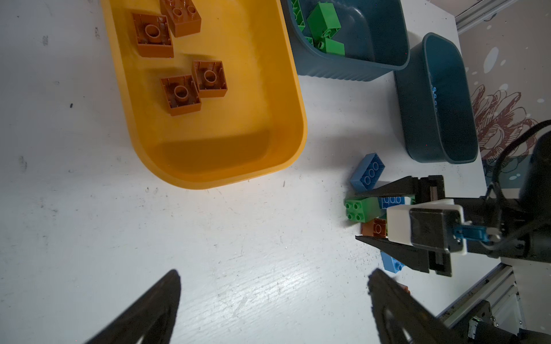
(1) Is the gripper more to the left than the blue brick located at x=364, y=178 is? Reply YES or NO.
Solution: YES.
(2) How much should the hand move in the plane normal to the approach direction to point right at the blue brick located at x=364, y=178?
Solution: Right: 5.8 inches, down: 2.6 inches.
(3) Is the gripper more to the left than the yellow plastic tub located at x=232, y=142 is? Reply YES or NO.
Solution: NO.
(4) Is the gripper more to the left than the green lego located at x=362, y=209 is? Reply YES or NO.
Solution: YES.
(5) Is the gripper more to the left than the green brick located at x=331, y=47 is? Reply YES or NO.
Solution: YES.
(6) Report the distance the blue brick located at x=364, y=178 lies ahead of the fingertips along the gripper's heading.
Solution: 8.1 inches.
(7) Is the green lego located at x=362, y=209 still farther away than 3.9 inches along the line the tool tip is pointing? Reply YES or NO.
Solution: YES.
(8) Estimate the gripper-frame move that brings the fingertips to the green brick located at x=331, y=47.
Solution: Right: 3.6 inches, up: 4.3 inches, forward: 10.8 inches.
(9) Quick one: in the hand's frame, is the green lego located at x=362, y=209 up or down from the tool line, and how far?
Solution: Down: 3.7 inches.
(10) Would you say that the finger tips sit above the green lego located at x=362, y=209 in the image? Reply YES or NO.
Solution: NO.
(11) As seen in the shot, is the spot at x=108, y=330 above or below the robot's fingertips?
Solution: Below.
